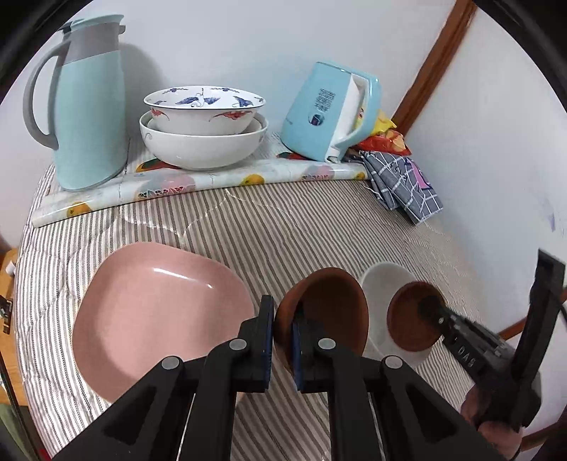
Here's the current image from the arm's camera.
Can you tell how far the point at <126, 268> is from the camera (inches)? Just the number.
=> 6.3
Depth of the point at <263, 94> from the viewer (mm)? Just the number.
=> 372
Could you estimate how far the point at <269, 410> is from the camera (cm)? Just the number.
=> 15.5
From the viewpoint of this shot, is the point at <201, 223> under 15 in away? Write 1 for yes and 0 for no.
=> 1
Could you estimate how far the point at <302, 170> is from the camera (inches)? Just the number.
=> 13.3
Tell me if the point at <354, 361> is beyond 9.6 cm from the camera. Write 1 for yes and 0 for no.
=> 0
